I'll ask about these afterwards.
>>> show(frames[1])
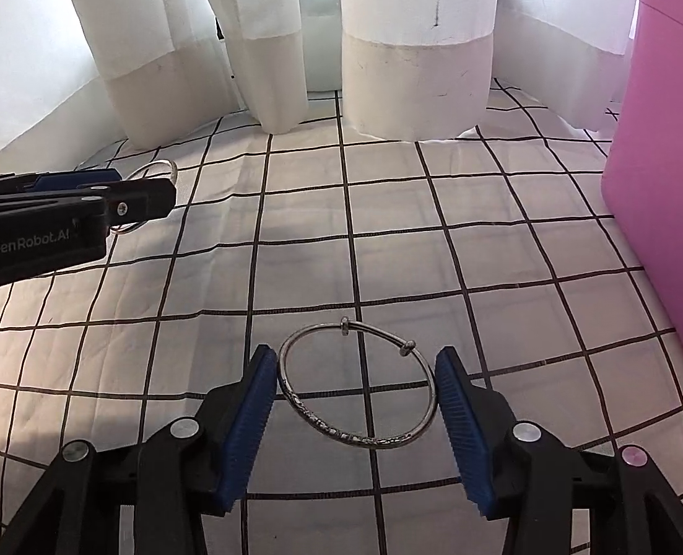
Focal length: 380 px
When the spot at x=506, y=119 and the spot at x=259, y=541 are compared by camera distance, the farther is the spot at x=506, y=119.
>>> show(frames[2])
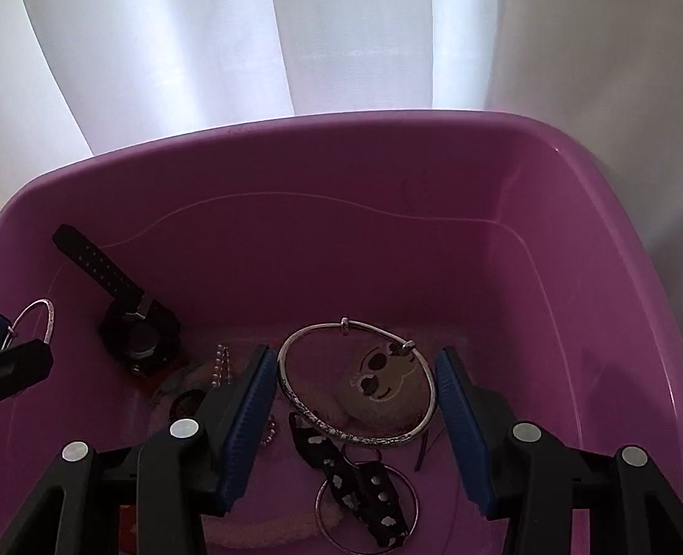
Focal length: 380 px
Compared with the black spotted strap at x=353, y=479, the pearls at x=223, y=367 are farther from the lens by 4.3 cm.
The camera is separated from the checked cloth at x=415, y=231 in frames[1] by 18.3 cm.
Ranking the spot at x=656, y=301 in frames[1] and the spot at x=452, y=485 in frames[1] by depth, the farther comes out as the spot at x=656, y=301 in frames[1].
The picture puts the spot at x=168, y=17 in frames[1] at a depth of 19.3 cm.
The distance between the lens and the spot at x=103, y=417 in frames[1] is 13.6 cm.
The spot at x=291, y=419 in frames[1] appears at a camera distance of 13.4 cm.
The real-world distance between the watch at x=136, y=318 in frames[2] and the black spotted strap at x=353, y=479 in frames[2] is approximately 20.1 cm.
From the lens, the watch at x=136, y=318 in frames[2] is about 26.8 cm away.
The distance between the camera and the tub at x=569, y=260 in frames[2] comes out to 15.1 cm.
